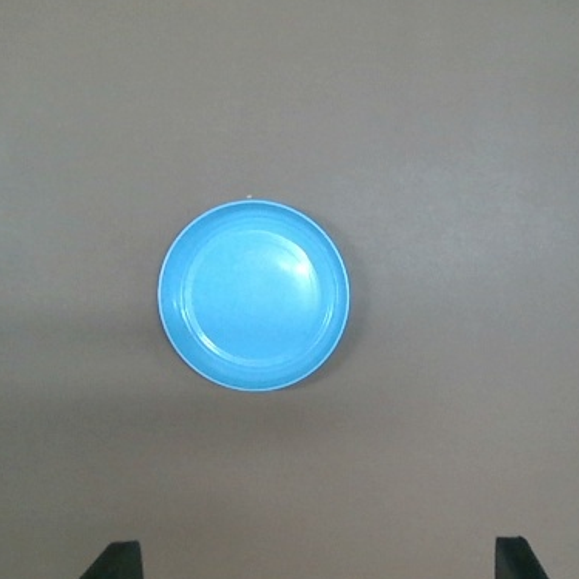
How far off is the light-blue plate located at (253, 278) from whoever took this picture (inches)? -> about 24.9 in
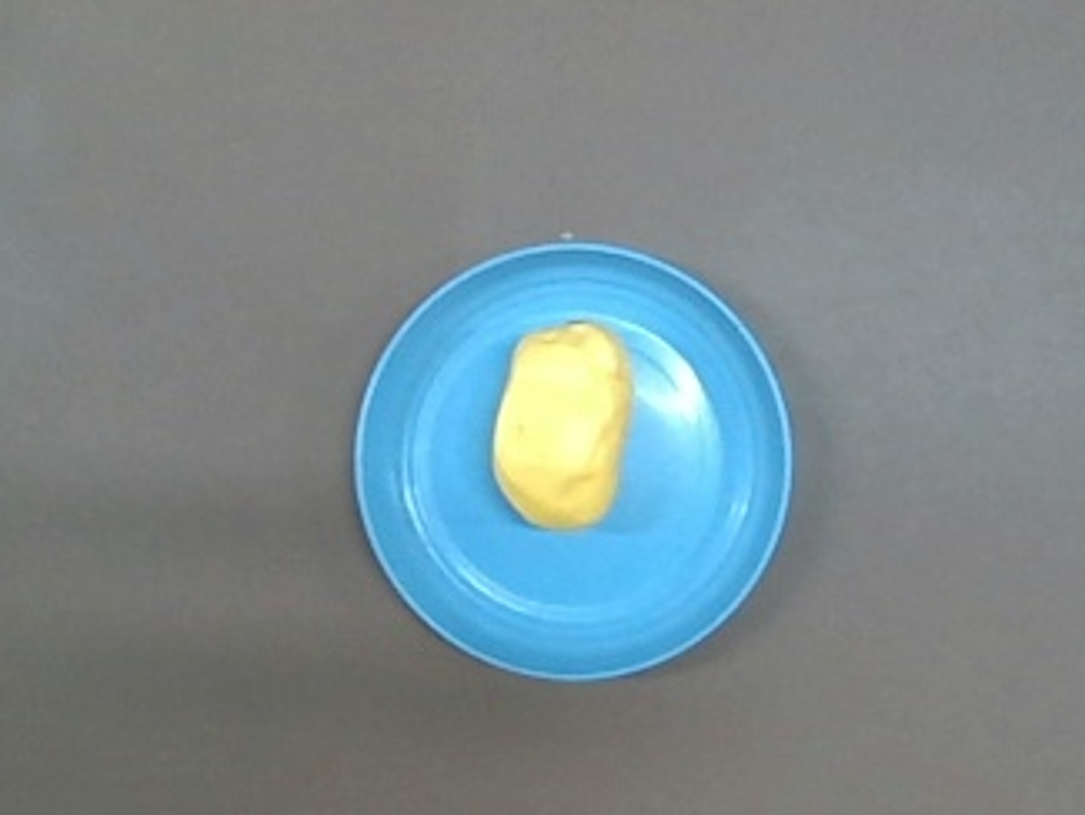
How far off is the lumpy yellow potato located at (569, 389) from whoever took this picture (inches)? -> about 21.8 in
